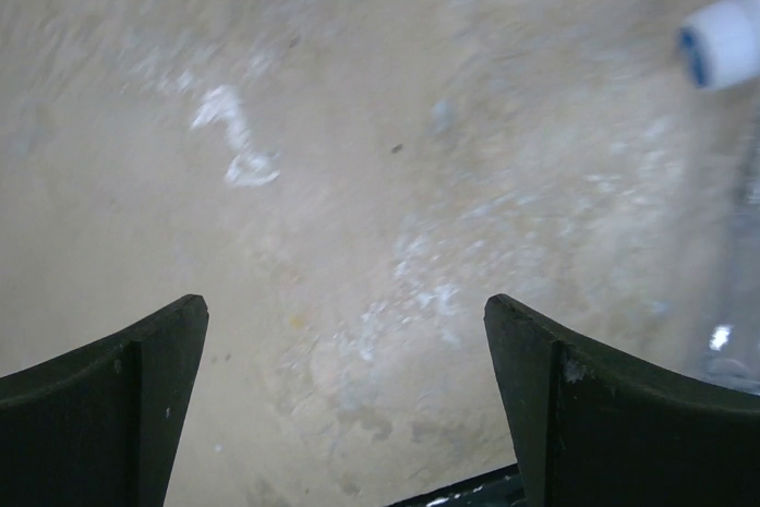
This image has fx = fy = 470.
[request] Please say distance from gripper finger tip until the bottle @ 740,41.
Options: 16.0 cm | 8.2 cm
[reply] 16.0 cm
